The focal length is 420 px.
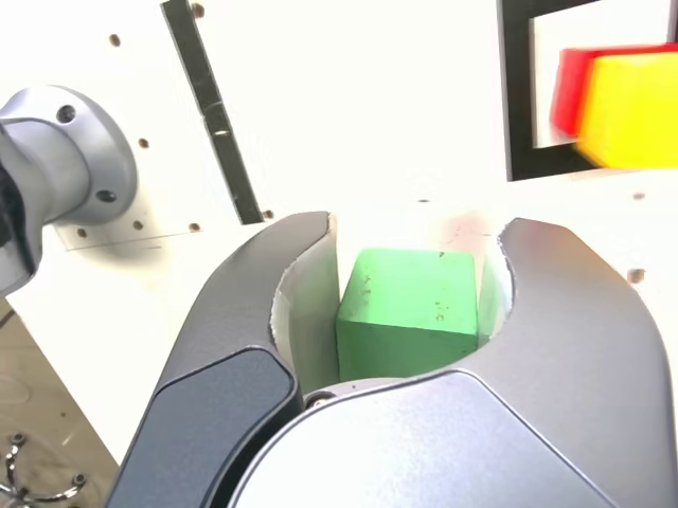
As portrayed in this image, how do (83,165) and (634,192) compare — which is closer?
(634,192)

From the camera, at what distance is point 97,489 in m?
2.054

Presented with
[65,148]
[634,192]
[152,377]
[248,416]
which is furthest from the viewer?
[152,377]

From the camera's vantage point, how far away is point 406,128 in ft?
0.839

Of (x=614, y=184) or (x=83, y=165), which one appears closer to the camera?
(x=614, y=184)

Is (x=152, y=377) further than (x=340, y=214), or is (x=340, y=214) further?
(x=152, y=377)

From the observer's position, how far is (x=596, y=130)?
0.179m

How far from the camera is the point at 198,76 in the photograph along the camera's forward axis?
0.267 metres

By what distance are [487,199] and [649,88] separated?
120 mm

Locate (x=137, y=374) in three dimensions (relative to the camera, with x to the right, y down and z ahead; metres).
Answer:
(-0.205, 0.124, 0.424)

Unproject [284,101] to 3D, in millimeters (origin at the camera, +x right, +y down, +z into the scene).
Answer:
(-33, -98, 263)

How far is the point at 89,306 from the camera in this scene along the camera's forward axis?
1.283 feet

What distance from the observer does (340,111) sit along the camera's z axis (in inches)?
10.20

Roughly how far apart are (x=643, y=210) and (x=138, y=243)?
36.4cm

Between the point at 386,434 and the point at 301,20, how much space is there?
0.246m

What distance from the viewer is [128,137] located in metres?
0.298

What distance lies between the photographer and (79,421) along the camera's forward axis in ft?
5.950

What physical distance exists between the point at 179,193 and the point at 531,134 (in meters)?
0.245

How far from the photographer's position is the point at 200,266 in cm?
34.0

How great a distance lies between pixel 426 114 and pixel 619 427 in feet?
0.739

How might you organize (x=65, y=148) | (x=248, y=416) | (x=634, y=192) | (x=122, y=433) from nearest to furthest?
1. (x=248, y=416)
2. (x=634, y=192)
3. (x=65, y=148)
4. (x=122, y=433)

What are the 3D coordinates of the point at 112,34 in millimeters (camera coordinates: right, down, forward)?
(-145, -143, 266)
